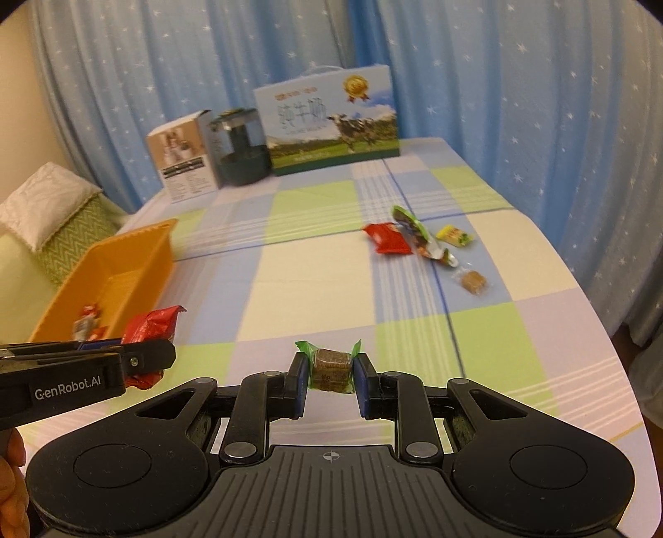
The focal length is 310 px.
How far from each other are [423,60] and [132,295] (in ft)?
2.580

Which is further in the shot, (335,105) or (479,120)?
(479,120)

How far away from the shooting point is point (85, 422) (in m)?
0.252

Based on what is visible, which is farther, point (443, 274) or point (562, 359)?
point (443, 274)

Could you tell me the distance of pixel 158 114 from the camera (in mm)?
877

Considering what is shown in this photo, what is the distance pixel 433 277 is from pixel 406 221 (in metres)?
0.085

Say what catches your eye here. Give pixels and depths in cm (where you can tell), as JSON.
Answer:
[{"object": "clear-wrapped brown candy", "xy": [473, 282]}, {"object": "green packet", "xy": [414, 232], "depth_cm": 36.4}, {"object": "green-ended wrapper", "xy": [330, 368], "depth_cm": 13.5}, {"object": "red packet", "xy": [151, 325], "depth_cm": 17.4}, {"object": "green cushioned seat", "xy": [62, 236]}, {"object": "yellow candy", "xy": [454, 235], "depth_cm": 36.3}]

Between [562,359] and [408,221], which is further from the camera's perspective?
[408,221]

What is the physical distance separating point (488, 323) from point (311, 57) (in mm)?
704

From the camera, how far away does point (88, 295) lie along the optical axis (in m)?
0.409

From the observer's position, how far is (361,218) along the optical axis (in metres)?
0.442

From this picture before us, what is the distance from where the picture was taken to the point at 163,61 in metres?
0.734

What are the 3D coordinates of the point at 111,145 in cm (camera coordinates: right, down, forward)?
(-103.0, -65.9, 107.0)

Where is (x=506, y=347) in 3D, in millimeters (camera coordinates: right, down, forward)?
(159, 56, 246)

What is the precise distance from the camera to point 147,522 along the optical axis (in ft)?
0.106

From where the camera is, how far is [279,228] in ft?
1.509

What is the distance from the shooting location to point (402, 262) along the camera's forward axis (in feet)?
1.180

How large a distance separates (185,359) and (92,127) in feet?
4.693
